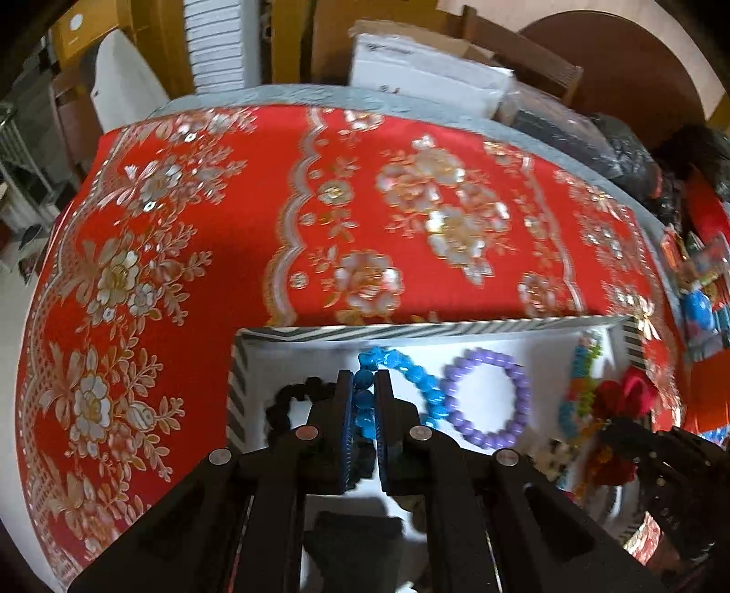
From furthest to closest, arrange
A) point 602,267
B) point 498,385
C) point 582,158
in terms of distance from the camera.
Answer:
point 582,158 → point 602,267 → point 498,385

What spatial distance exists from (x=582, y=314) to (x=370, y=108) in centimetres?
33.2

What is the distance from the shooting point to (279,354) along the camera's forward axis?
0.151 meters

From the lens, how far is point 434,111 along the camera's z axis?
30.8cm

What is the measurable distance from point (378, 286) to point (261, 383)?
3.82 inches

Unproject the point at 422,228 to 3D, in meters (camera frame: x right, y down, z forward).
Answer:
(0.045, -0.062, 0.213)

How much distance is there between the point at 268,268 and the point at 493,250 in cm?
17.9

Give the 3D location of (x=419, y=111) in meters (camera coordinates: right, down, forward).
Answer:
(0.071, -0.256, 0.301)

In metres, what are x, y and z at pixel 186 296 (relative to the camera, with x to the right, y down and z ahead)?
(-0.122, -0.007, 0.163)

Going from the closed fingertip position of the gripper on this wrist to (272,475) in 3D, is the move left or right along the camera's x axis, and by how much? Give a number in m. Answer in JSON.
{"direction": "left", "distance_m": 0.024}

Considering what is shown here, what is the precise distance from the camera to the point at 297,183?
0.699ft

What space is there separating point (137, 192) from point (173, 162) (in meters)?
0.048

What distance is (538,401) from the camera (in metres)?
0.168

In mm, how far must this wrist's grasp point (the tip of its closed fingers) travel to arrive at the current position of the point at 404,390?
39

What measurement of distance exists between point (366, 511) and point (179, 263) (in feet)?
0.671

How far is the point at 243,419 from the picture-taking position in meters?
0.122

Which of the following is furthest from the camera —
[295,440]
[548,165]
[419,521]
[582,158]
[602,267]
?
[582,158]

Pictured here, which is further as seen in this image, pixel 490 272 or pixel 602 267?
pixel 602 267

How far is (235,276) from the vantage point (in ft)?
0.573

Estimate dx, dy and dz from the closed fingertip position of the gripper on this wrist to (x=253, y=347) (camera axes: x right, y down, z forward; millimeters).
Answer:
(-59, -13, 8)

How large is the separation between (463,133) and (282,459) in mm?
352

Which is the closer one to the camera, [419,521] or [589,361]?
[419,521]

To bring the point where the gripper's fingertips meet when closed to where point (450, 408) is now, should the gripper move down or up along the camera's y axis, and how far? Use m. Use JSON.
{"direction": "down", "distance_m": 0.027}

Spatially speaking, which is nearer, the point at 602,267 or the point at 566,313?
the point at 566,313

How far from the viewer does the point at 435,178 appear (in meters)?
0.241

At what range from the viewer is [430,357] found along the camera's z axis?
16.7 centimetres

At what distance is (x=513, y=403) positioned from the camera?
0.165 metres
